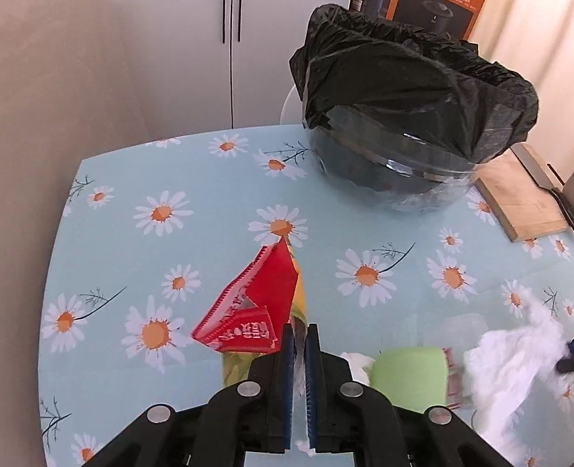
The spot at pixel (118,295) is how far from the camera?
=> approximately 23.5 centimetres
From the camera's point of view, how much farther is the spot at pixel (168,82) than the spot at pixel (376,44)?
=> approximately 91.1 centimetres
I wonder if the spot at pixel (86,410) is further away from the camera than the spot at pixel (526,256).
=> no
The spot at pixel (513,404) — depth?
=> approximately 12.0 centimetres
Depth of the spot at pixel (126,222) from the viewer?
=> approximately 28.7 centimetres
I'm wondering how far the spot at pixel (118,295) is from the spot at pixel (513,404).
=> approximately 33.6 centimetres
